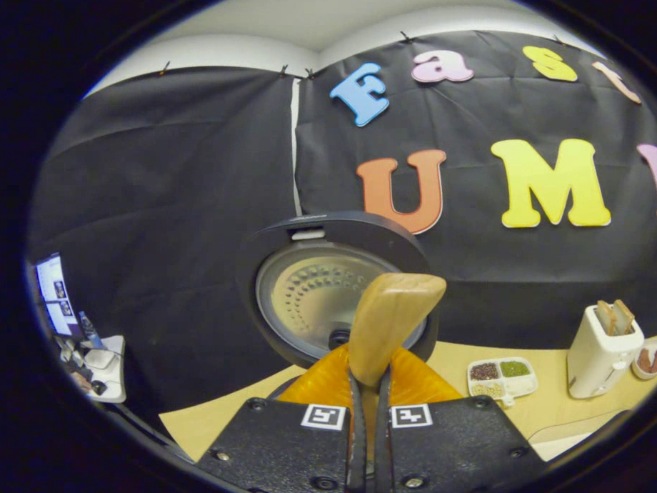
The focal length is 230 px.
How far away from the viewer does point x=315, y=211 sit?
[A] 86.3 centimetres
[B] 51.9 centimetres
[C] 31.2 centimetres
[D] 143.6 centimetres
[A]
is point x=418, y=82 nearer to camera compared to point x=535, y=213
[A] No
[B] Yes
[A]
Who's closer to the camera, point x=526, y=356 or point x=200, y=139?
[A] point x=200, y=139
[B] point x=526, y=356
[B]
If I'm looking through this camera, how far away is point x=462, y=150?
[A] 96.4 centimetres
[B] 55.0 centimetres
[B]
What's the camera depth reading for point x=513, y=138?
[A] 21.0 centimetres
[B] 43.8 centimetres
[B]
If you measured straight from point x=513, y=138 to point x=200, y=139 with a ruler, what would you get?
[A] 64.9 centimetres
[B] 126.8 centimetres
[B]
